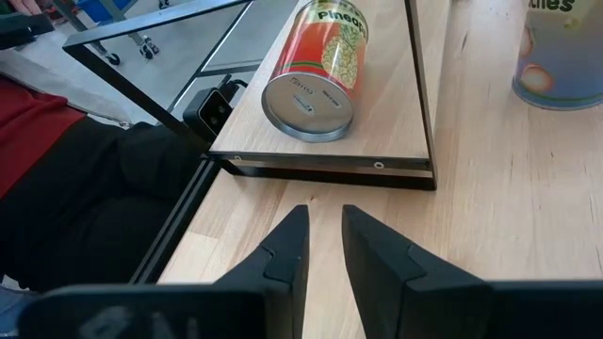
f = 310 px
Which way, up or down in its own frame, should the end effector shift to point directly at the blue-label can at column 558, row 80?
Up.
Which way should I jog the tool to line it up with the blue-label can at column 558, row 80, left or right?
Right.
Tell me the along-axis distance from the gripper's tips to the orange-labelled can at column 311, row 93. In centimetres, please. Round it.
14 cm.
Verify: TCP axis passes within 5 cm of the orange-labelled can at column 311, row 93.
Yes.
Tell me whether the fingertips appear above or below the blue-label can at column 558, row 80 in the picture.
Below.
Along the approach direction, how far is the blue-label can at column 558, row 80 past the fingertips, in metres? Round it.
0.13 m.
